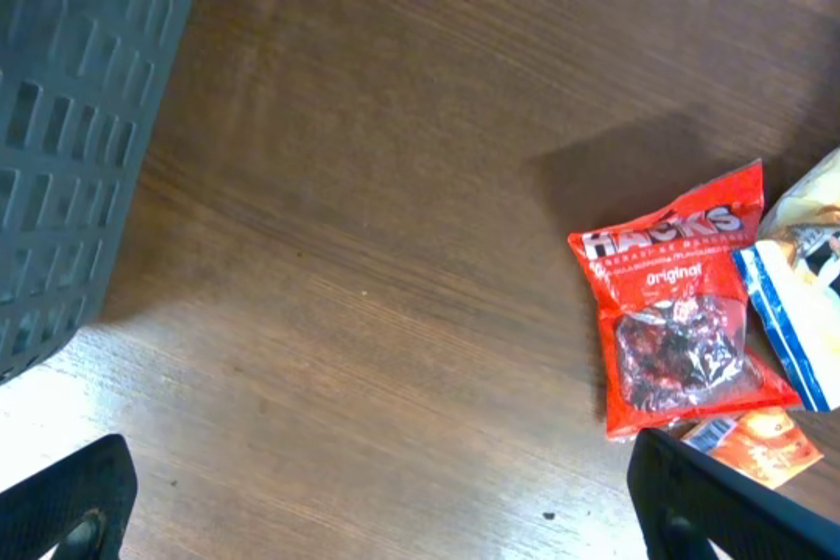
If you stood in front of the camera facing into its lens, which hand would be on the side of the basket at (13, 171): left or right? right
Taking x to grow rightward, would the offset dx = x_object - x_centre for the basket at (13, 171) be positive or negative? negative
